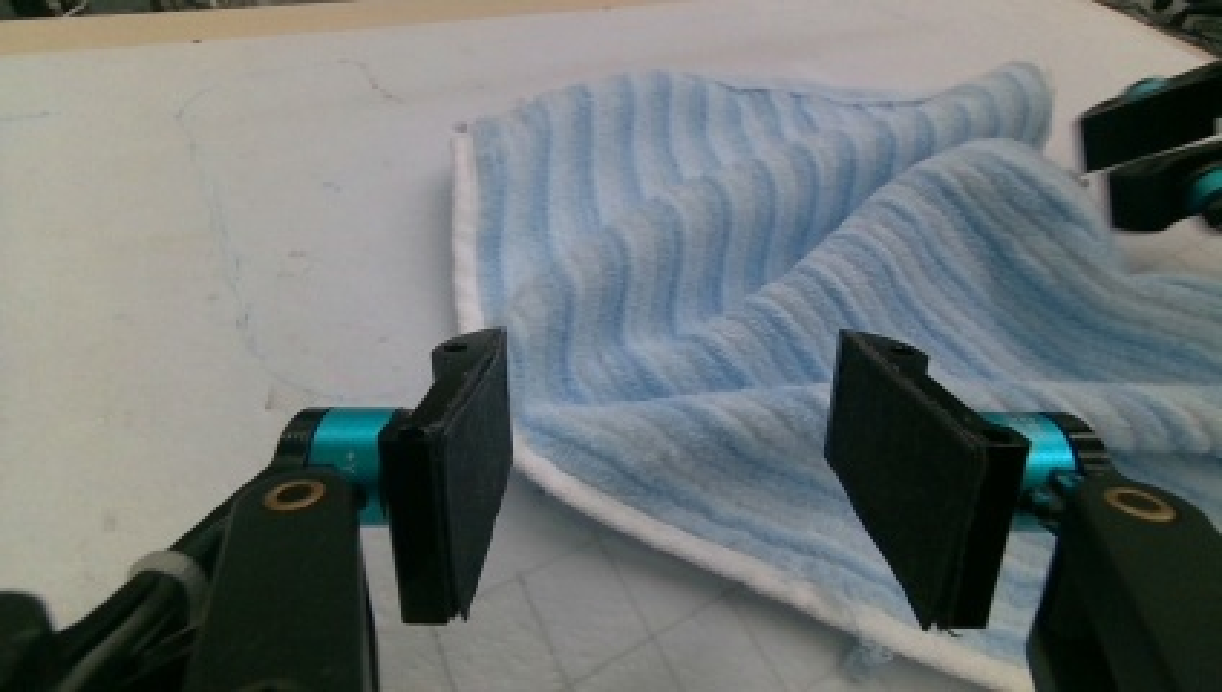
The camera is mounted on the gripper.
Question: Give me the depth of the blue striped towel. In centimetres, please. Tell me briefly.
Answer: The depth of the blue striped towel is 18.7 cm.

